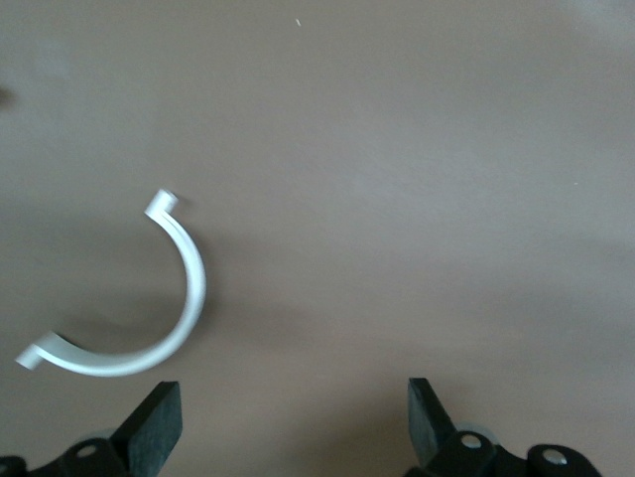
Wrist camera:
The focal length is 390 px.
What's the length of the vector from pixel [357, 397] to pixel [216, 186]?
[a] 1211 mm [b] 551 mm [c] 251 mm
c
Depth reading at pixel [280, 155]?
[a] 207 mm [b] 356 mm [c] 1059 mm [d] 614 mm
b
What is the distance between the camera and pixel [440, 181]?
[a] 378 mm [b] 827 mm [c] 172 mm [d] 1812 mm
a
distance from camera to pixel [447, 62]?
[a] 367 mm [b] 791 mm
a
